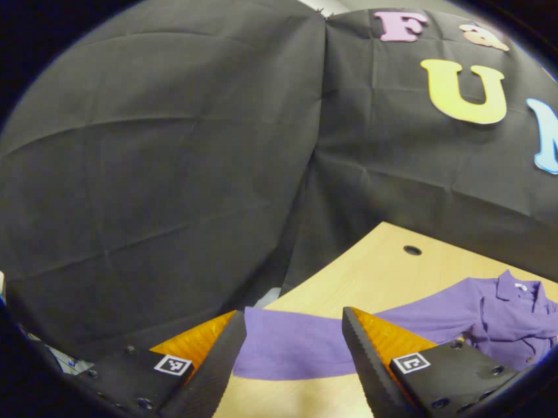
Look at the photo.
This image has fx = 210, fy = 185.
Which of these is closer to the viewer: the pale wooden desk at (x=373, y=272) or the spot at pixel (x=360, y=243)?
Of the pale wooden desk at (x=373, y=272) and the spot at pixel (x=360, y=243), nearest the camera position is the pale wooden desk at (x=373, y=272).
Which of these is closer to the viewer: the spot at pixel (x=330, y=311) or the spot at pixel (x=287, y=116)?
Of the spot at pixel (x=330, y=311) and the spot at pixel (x=287, y=116), nearest the camera position is the spot at pixel (x=330, y=311).
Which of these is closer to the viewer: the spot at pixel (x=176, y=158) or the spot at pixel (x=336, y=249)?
Of the spot at pixel (x=176, y=158) and the spot at pixel (x=336, y=249), nearest the camera position is the spot at pixel (x=176, y=158).
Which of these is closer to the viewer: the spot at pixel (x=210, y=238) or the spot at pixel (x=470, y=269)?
Of the spot at pixel (x=210, y=238) and the spot at pixel (x=470, y=269), nearest the camera position is the spot at pixel (x=470, y=269).
